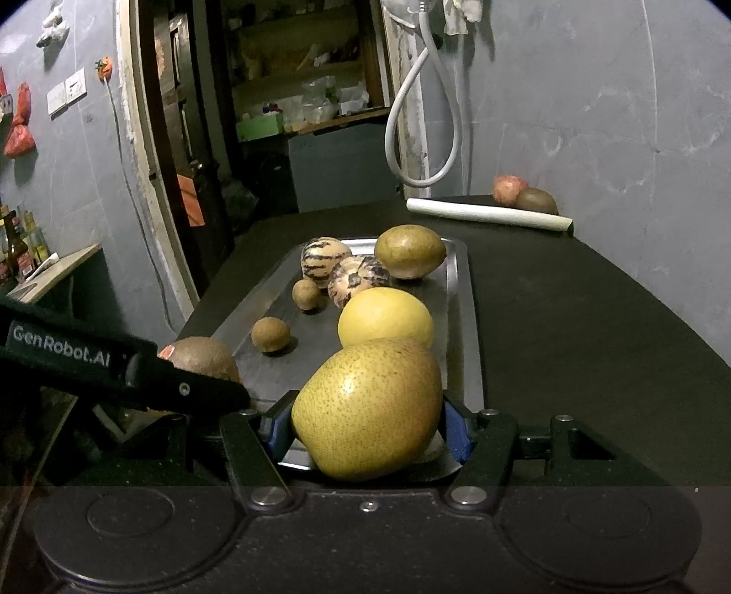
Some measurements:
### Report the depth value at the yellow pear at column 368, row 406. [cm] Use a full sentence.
In this image, the depth of the yellow pear at column 368, row 406 is roughly 10.4 centimeters.

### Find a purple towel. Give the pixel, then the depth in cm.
I'd need a view that shows the purple towel, and this one doesn't.

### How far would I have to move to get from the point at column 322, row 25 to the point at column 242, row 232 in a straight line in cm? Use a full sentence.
Between the point at column 322, row 25 and the point at column 242, row 232, the distance is 135.4 centimeters.

